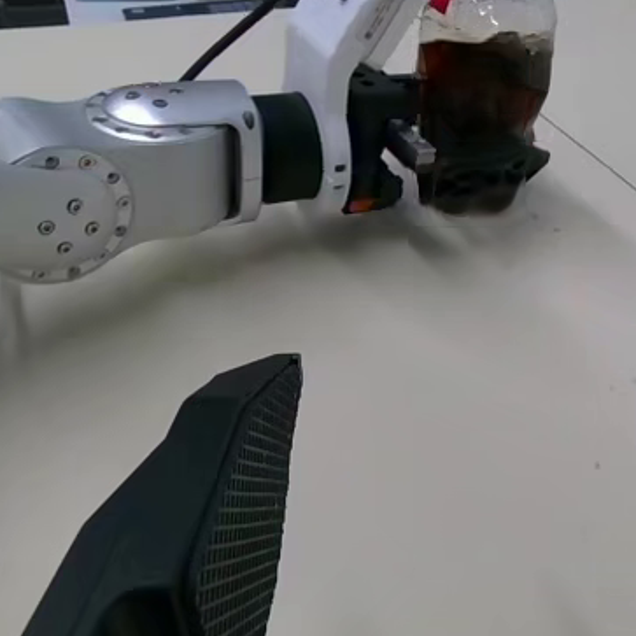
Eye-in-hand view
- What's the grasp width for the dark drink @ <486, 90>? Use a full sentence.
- The width across the dark drink @ <486, 90> works out to 5.9 cm.
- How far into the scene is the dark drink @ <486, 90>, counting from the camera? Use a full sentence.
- The image puts the dark drink @ <486, 90> at a depth of 32.4 cm.
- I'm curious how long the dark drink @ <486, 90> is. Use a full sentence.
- The real-world length of the dark drink @ <486, 90> comes to approximately 8.8 cm.
